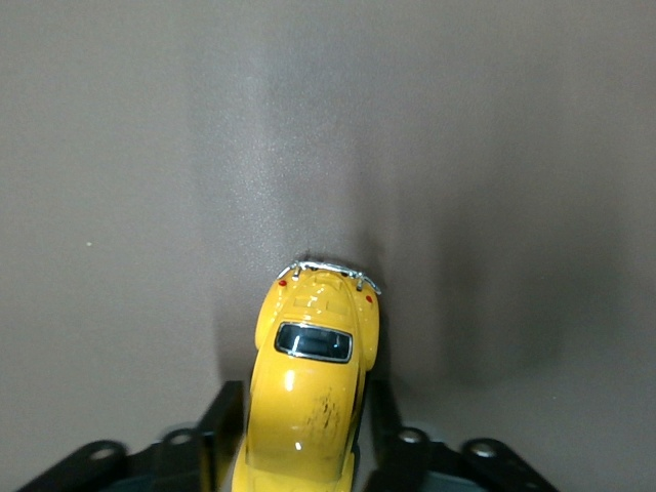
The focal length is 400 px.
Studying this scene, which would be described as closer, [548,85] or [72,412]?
[548,85]

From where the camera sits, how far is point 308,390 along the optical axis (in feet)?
0.398

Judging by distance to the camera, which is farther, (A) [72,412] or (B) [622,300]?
(A) [72,412]

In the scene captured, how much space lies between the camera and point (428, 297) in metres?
0.146

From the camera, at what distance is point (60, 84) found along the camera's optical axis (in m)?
0.145

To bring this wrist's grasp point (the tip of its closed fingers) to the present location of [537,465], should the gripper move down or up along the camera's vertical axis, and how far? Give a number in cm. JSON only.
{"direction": "down", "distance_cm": 2.1}

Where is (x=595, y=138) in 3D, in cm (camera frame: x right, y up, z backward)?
(8.9, 3.8, -13.3)

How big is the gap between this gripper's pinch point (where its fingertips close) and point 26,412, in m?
0.118

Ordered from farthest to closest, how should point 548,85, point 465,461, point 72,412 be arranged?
point 72,412 > point 548,85 > point 465,461

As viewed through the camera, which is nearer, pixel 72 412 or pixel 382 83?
pixel 382 83

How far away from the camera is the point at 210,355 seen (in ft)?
0.510

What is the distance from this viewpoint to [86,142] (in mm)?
148

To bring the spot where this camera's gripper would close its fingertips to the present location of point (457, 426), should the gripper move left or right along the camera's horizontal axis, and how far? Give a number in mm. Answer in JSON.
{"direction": "right", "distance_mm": 59}

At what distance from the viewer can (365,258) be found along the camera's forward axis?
0.146 meters

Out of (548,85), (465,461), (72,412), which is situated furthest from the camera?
(72,412)

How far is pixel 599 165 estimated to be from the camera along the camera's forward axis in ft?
0.442

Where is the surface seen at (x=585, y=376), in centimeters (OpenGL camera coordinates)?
(9.4, -4.7, -14.5)

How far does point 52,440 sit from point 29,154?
0.386 feet

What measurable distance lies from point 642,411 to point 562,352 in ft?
0.123

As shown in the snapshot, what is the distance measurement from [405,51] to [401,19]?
0.011 m

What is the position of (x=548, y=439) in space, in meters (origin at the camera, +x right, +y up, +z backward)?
(0.083, -0.072, -0.149)

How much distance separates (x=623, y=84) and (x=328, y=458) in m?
0.155

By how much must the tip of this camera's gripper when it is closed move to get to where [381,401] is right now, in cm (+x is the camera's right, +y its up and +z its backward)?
(2.8, 0.9, 2.4)

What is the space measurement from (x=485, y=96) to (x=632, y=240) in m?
0.072

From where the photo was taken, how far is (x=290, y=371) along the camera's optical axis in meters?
0.122

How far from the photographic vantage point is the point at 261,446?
123 millimetres
